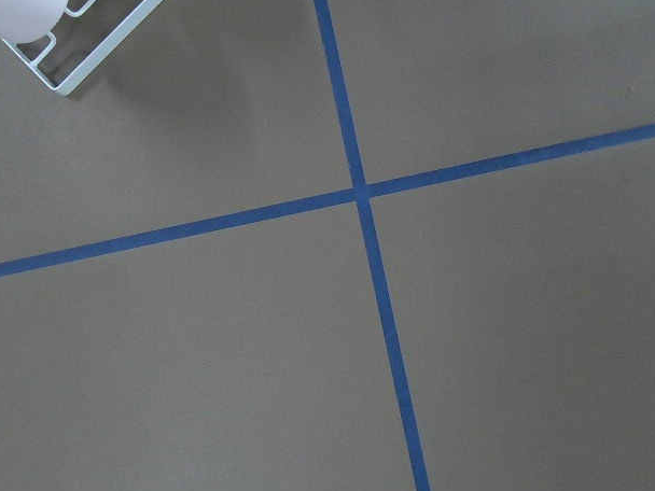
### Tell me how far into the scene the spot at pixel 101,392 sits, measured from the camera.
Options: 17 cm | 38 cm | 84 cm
38 cm

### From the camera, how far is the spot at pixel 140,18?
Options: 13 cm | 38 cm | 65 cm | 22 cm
38 cm

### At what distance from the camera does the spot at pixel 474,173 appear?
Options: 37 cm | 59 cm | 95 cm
37 cm

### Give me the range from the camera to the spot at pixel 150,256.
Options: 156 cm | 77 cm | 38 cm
38 cm

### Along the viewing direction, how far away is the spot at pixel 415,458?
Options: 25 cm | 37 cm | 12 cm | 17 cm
37 cm

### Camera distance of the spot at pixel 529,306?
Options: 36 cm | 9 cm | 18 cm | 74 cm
36 cm

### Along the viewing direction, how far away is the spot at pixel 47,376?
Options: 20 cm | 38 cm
38 cm

